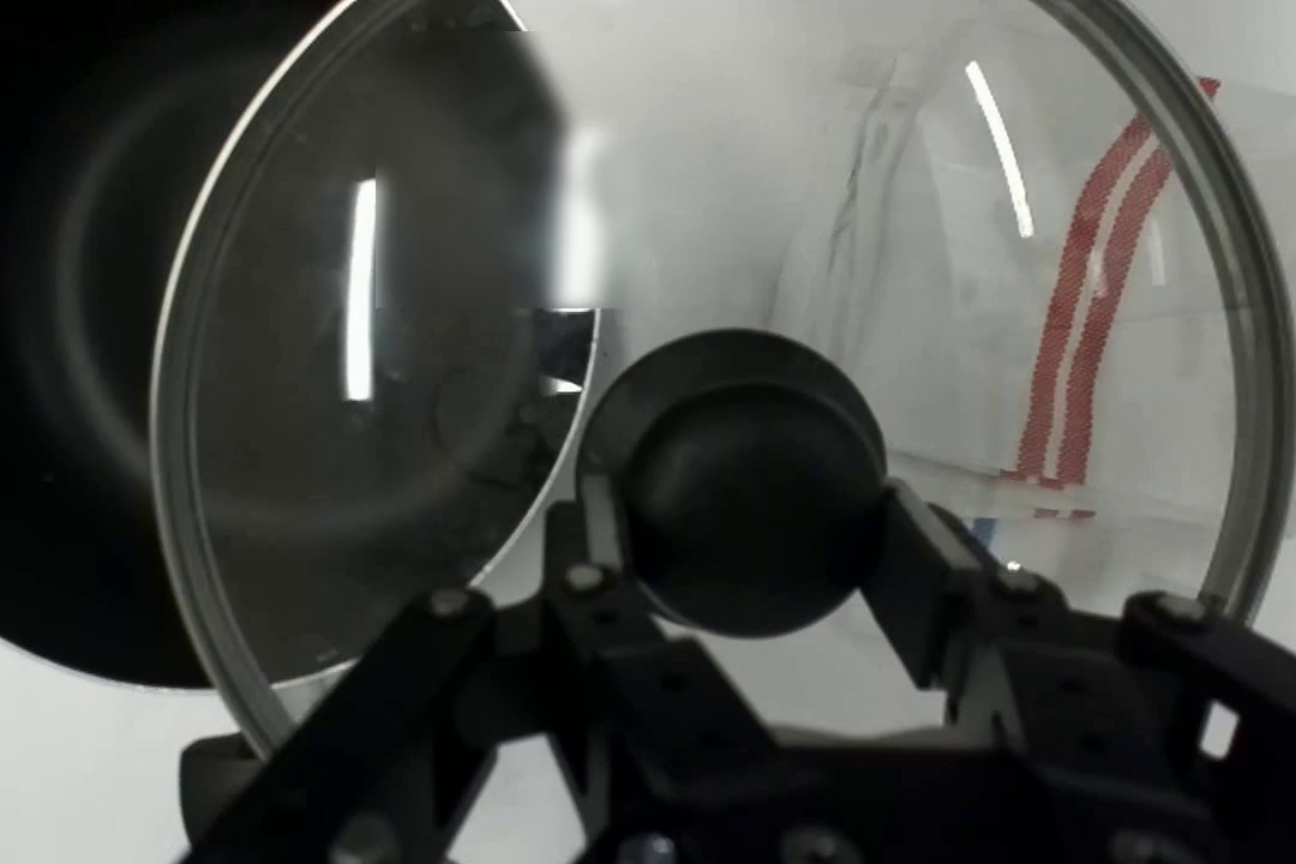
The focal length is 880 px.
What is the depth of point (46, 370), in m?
0.342
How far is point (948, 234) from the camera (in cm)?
30.3
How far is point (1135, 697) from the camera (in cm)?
9.6
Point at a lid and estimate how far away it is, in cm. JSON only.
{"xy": [1021, 193], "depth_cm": 30.0}
